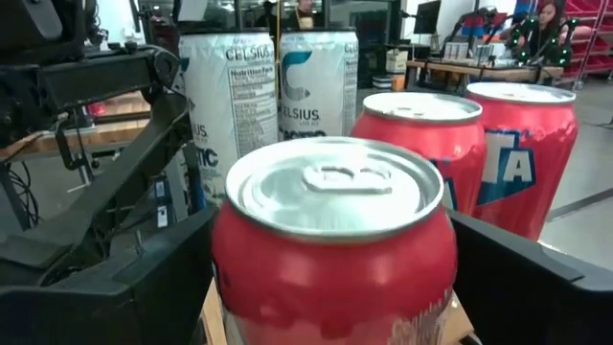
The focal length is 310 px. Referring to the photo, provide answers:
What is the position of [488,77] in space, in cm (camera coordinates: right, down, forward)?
(159.9, -80.5, 268.8)

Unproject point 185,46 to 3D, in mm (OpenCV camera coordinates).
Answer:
(-65, -67, 169)

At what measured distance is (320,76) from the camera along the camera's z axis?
20.5 cm

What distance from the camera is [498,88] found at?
184mm

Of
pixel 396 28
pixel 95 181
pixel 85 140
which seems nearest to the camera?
pixel 95 181

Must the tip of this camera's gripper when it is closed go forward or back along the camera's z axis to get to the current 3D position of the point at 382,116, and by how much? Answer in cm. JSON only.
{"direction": "forward", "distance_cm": 2.5}

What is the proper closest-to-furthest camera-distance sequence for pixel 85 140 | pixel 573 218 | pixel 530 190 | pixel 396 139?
pixel 396 139 → pixel 530 190 → pixel 85 140 → pixel 573 218

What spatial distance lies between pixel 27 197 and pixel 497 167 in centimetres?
152.4

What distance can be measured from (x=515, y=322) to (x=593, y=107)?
18.732 ft

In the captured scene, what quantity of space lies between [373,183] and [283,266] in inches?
1.19

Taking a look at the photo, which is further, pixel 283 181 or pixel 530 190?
pixel 530 190

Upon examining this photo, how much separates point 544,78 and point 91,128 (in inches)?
132.62

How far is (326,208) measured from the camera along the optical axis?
7.0 centimetres

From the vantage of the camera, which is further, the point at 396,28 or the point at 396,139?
the point at 396,28

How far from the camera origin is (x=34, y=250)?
0.254m

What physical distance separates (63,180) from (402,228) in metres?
2.229

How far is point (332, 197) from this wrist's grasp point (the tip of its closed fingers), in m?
0.038

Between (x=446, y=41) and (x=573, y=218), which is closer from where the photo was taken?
(x=573, y=218)

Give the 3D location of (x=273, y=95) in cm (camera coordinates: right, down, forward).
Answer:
(-1.9, -4.7, 19.6)

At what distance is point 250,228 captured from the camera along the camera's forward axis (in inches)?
2.69

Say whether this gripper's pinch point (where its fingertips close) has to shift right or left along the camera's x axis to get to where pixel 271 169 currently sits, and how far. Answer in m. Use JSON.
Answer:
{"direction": "left", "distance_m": 0.019}

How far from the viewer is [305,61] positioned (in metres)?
0.203

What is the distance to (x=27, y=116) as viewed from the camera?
0.725 feet

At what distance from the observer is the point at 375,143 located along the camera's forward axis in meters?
0.096

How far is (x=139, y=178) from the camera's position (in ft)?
1.120

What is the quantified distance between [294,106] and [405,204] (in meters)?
0.159

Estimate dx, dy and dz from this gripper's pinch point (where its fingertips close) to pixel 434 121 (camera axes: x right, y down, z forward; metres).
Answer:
(0.042, -0.038, 0.016)
